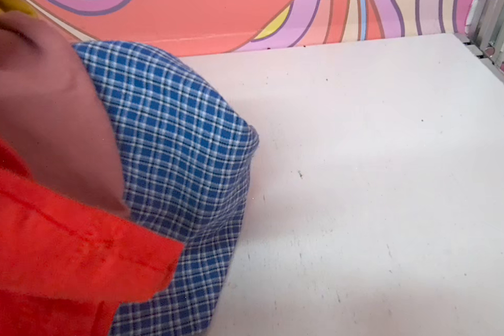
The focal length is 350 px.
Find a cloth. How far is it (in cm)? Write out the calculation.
Position in the image: (185, 139)
Endpoints: (161, 50), (194, 333)
Apparent size = sqrt((194 - 161)^2 + (333 - 50)^2) = 285 px
Physical size: about 12.8 cm
Distance from the camera = focal length * physical size / apparent size = 350 * 12.8 / 285 = 15.7 cm
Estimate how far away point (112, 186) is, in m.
0.144
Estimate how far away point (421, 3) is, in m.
0.405
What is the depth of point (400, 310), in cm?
18.3
